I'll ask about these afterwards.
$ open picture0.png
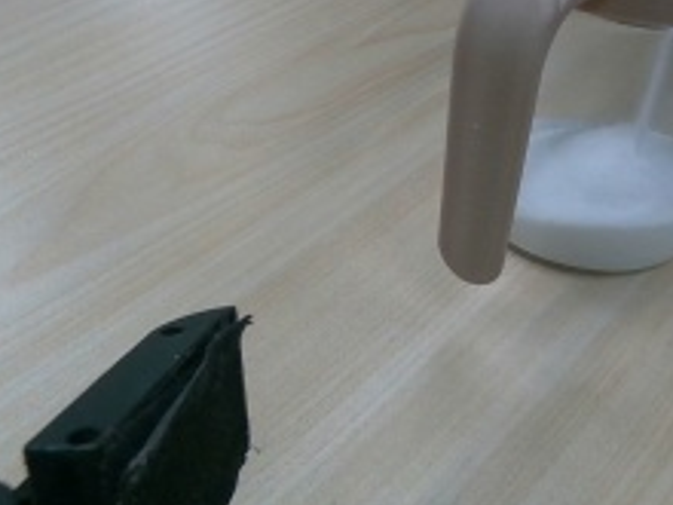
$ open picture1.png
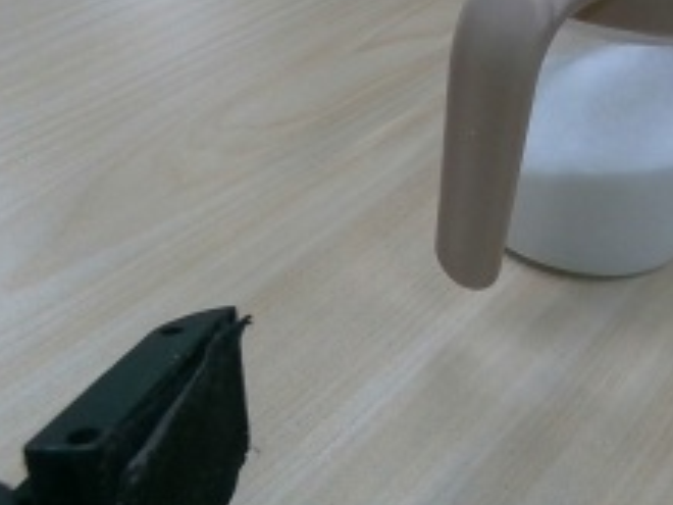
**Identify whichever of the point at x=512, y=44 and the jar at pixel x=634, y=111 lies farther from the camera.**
The jar at pixel x=634, y=111

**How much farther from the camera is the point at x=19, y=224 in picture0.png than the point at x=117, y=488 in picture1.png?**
15.2 centimetres

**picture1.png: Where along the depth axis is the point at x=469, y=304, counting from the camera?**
18.2 centimetres

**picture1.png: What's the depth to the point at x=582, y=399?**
15.8 centimetres

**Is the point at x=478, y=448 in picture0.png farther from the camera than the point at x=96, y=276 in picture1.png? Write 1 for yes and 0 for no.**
0

